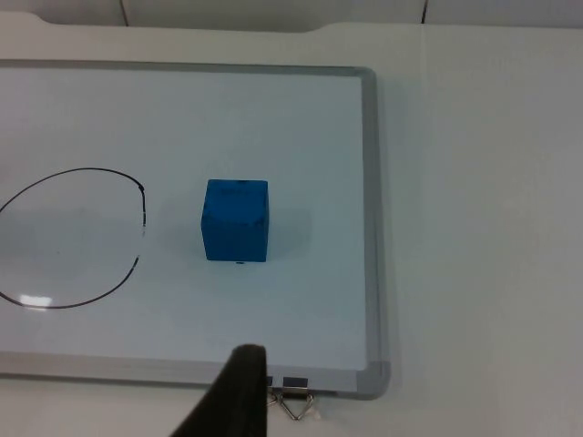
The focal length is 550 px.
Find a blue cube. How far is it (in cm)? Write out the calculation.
Location: (235, 211)
Edges: (235, 180), (235, 260)
Apparent span = 260 - 180 = 80 px
True span ≈ 6.7 cm
Depth = focal length × true span / apparent span = 550 × 6.7 / 80 = 46.1 cm
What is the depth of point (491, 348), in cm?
41.6
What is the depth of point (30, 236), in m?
0.493
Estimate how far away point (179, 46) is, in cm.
68.9
